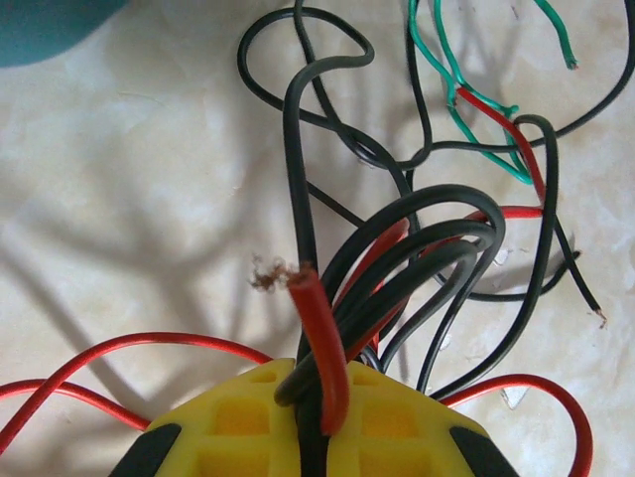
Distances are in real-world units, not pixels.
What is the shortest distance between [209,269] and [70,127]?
0.061m

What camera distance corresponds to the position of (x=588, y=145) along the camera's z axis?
7.67 inches

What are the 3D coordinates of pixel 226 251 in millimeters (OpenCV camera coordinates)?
(-28, 3, 132)

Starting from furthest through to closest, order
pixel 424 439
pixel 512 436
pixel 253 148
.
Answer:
pixel 512 436 → pixel 253 148 → pixel 424 439

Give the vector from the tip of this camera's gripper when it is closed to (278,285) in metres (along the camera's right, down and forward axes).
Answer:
(-0.012, -0.019, 0.039)

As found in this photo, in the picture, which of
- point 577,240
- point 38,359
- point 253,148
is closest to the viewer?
point 38,359

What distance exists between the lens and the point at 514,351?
0.548ft

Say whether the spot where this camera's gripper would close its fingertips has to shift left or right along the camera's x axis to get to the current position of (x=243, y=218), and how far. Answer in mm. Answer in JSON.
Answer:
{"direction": "left", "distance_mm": 24}

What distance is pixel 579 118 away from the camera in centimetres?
19.4

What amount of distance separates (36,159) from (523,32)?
214 millimetres

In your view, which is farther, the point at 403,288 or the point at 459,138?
the point at 459,138

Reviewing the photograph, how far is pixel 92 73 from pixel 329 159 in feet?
0.275

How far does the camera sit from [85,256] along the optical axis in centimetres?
11.8

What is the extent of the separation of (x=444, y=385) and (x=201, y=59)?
15.2 centimetres

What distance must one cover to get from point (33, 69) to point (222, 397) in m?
0.116

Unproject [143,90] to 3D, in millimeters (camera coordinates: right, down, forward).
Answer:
(-55, -50, 128)

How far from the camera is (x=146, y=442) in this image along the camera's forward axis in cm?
5.9

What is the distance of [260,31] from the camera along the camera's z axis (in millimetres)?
143

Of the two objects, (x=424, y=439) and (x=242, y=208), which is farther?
(x=242, y=208)

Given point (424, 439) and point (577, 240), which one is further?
point (577, 240)

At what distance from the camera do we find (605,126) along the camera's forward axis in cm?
20.0

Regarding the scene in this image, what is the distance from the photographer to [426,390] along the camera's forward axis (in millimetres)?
152

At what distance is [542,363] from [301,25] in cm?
17.4

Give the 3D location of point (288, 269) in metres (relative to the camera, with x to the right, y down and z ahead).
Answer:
(-0.008, 0.010, 0.134)

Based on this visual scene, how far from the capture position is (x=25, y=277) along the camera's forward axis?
0.112 m

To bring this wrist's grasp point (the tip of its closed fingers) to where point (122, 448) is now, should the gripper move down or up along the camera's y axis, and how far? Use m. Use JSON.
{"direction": "down", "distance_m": 0.028}

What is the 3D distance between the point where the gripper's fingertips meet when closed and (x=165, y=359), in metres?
0.055
